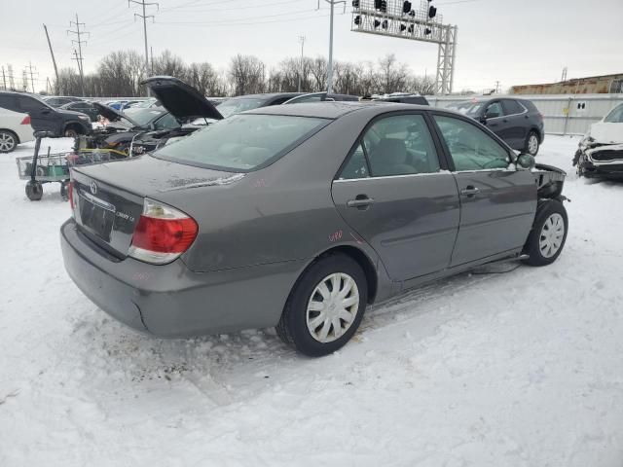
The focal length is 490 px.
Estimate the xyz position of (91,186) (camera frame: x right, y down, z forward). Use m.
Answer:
(-1.36, -0.29, 3.02)

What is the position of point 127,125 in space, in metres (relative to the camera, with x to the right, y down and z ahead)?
(-3.62, -2.11, 9.64)

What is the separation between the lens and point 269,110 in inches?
152

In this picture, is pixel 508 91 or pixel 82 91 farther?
pixel 82 91

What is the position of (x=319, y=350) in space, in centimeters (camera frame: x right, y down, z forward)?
(5, 75, 313)

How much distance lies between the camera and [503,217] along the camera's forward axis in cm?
424

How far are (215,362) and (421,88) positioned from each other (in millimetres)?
70958

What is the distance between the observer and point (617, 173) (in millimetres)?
8836

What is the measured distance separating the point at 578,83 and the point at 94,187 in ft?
144

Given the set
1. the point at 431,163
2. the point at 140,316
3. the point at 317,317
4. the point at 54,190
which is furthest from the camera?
the point at 54,190

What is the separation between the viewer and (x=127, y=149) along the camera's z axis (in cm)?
868

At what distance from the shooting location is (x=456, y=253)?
387 centimetres

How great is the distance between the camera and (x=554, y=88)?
39469mm

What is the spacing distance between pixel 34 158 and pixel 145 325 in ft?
19.7

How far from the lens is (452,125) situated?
398 cm

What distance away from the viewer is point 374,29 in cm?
3139

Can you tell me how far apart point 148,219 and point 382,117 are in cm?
181

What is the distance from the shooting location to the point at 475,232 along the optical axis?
3.97 metres

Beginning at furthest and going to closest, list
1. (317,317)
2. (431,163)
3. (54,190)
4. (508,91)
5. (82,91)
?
(82,91) → (508,91) → (54,190) → (431,163) → (317,317)

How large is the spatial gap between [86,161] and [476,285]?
587 cm

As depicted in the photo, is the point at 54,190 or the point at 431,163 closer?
the point at 431,163

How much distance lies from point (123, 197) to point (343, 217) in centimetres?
128

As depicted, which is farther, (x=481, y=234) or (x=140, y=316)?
(x=481, y=234)
